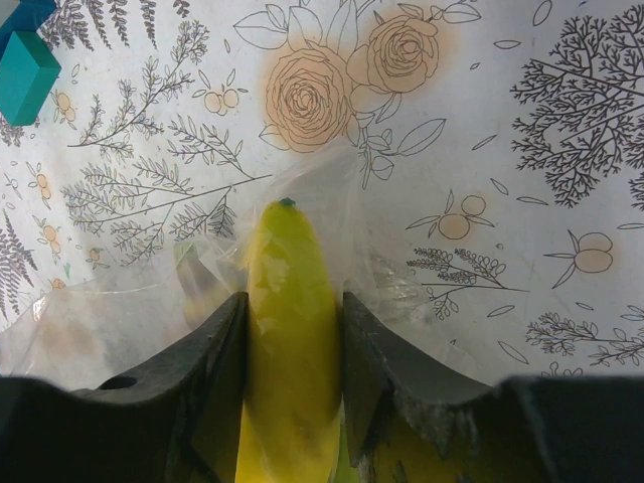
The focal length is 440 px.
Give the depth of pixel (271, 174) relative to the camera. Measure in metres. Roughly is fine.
0.20 metres
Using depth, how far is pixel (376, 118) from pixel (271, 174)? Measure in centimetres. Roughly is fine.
5 centimetres
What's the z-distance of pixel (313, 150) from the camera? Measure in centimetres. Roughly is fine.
19 centimetres
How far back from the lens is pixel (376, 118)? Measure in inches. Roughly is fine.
7 inches
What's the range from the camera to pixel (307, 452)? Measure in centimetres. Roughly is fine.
13 centimetres
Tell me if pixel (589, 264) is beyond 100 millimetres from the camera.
yes
